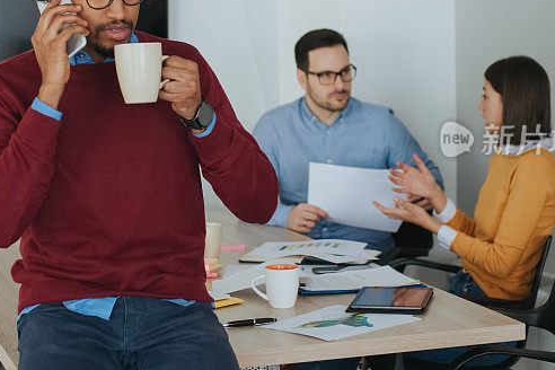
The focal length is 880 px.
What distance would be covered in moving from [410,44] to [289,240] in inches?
52.2

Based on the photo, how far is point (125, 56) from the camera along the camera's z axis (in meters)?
1.46

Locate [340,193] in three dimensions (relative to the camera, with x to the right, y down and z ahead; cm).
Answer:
(21, 3, 295)

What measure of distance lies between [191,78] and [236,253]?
3.53 ft

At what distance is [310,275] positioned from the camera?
6.99 ft

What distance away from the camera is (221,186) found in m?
1.66

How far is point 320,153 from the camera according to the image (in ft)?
10.9

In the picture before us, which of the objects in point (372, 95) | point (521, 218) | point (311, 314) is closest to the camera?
point (311, 314)

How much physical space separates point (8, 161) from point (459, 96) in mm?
2394

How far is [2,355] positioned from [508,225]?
141 cm

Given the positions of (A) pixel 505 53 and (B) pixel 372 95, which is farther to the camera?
(B) pixel 372 95

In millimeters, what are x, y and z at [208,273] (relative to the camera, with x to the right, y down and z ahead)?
(-169, 215, 2155)

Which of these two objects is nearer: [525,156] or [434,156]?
[525,156]

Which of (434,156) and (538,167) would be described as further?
(434,156)

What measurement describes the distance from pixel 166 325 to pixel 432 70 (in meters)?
2.31

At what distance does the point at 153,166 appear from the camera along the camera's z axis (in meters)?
1.58

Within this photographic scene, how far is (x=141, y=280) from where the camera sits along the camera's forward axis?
1552mm

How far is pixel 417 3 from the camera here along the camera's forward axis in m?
3.59

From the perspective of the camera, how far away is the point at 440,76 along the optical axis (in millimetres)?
3551

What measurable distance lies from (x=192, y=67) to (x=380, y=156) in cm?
184

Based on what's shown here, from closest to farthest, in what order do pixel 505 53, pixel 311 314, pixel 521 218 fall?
pixel 311 314 → pixel 521 218 → pixel 505 53

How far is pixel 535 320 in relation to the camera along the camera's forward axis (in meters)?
2.31

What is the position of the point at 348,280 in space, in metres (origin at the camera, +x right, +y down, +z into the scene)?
(0.16, 0.22, 2.07)
